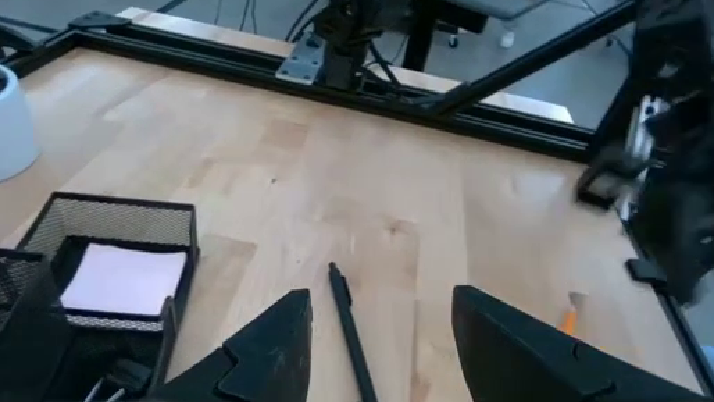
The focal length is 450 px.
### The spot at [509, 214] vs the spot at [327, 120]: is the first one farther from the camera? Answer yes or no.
no

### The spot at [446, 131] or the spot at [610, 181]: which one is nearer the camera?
The spot at [610, 181] is closer to the camera.

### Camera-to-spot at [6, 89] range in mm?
I'd say 369 millimeters.

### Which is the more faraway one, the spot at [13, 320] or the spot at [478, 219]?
The spot at [478, 219] is further away.

